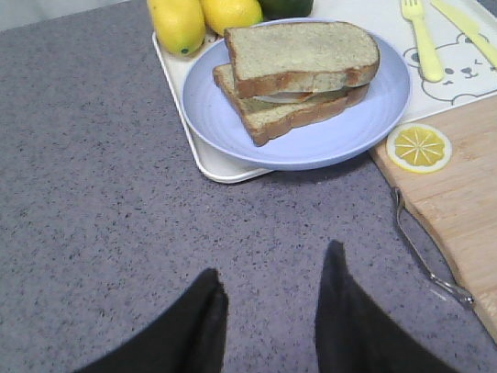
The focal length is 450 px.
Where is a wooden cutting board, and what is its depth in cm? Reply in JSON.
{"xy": [495, 209], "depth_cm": 36.9}
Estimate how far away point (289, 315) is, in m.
0.34
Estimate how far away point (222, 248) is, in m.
0.38
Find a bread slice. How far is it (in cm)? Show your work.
Location: (300, 55)
Edge pixels: (231, 62), (379, 51)
Size in the image = sqrt((379 - 231)^2 + (62 - 51)^2) = 148 px
Physical size ≈ 13.9 cm
Depth = focal length * physical size / size in the image = 450 * 13.9 / 148 = 42.3 cm
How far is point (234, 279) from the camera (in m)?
0.36
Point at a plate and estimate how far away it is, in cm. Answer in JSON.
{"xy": [326, 142], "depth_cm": 42.6}
